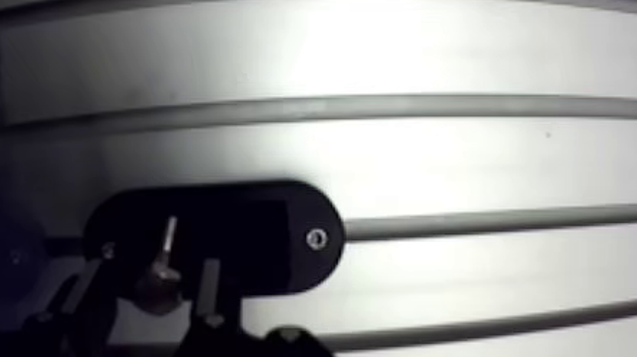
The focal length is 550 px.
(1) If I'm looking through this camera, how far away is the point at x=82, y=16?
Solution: approx. 20.0 cm
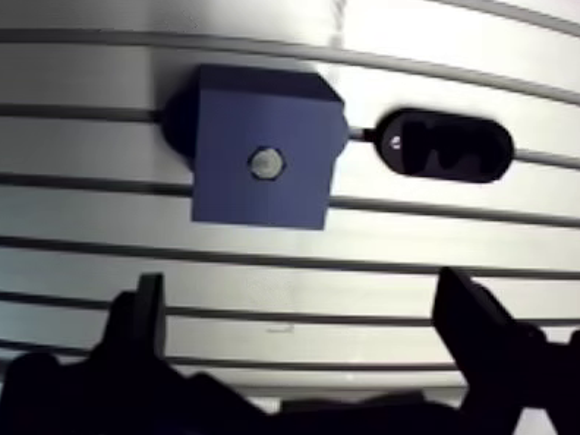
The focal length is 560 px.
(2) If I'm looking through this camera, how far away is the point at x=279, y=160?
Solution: approx. 29.5 cm
